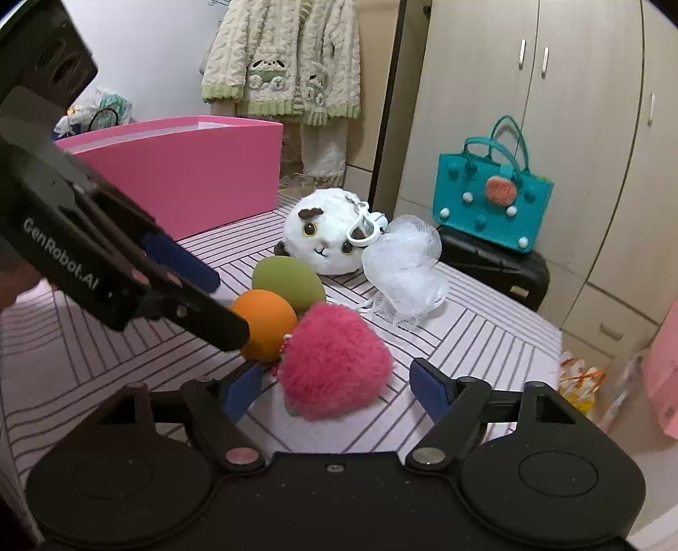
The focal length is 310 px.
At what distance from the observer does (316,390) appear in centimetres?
13.4

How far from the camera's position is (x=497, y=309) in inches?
10.57

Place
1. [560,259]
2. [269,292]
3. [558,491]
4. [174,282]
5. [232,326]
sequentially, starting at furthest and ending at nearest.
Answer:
1. [560,259]
2. [269,292]
3. [232,326]
4. [174,282]
5. [558,491]

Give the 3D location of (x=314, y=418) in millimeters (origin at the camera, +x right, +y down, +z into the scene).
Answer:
(-10, 63, 153)

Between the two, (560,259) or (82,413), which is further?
(560,259)

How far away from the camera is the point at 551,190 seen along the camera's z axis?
0.66 metres

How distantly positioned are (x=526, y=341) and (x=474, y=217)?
23.75 inches

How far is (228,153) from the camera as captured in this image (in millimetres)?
288

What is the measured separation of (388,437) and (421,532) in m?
0.12

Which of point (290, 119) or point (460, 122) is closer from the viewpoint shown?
point (460, 122)

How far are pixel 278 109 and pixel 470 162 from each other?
1.979 ft

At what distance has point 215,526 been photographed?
37 mm

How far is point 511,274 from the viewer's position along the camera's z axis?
69.7 cm

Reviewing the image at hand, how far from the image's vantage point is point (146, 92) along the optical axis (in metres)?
1.02

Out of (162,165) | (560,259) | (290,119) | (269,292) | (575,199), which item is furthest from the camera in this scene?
(290,119)

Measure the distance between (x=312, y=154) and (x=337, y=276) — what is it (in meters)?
1.06

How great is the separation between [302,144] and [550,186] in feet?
3.04

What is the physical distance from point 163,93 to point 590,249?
177.7 cm

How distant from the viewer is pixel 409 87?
36.51 inches

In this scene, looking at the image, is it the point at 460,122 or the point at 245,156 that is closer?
the point at 245,156

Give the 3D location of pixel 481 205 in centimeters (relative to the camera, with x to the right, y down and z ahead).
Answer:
(37.6, -22.8, 72.6)

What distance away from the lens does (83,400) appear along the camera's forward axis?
0.13 m

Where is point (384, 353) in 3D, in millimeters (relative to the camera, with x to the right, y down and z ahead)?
(25, 29, 151)
